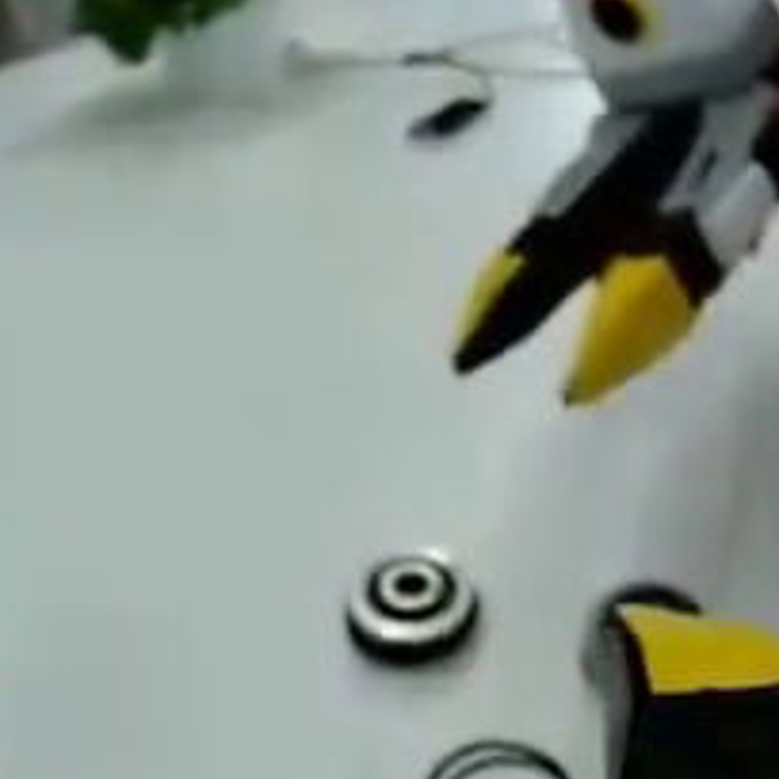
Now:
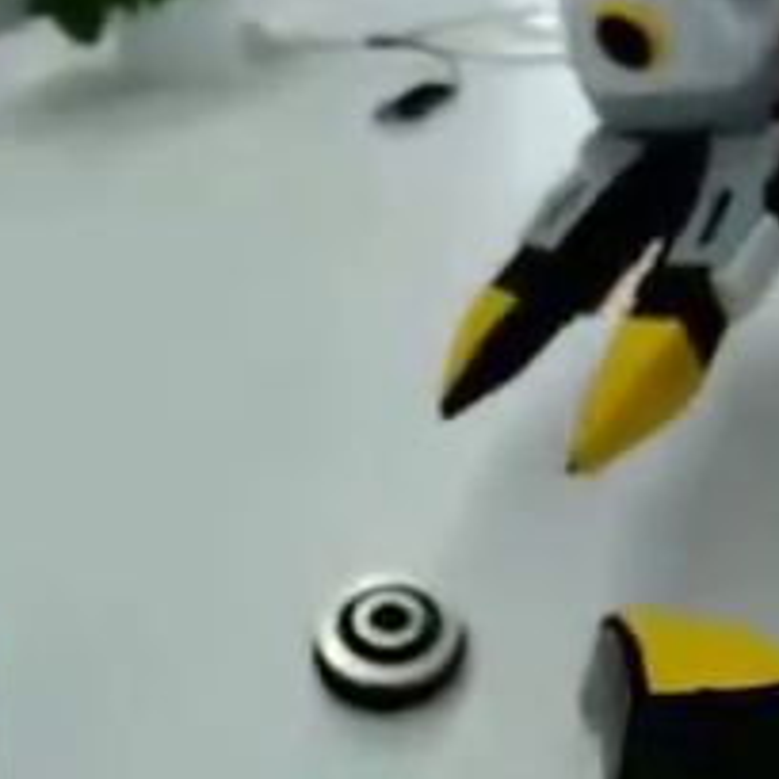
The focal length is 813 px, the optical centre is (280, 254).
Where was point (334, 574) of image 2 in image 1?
[361, 547]
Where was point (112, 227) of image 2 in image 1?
[162, 238]
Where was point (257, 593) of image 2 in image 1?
[294, 565]
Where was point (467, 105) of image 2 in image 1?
[499, 118]
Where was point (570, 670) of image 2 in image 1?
[573, 631]
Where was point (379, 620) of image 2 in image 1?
[402, 586]
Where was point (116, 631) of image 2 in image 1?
[167, 599]
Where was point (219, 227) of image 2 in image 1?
[262, 238]
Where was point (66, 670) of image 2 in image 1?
[122, 632]
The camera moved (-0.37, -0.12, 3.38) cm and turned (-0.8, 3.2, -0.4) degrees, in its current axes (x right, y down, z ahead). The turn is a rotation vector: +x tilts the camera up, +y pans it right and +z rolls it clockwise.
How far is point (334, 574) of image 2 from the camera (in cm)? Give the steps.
Same point in image 1: (361, 547)
Lens distortion: too large to triangulate
Depth by eye ≈ 25.6 cm
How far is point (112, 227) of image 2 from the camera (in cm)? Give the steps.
Same point in image 1: (162, 238)
Lens distortion: small
Without the rotation = (162, 238) rotated by (0.8, -3.2, 0.4) degrees = (115, 225)
Parallax in x = 115 − 112 = 3 px, too small to triangulate
Depth by eye ≈ 53.2 cm
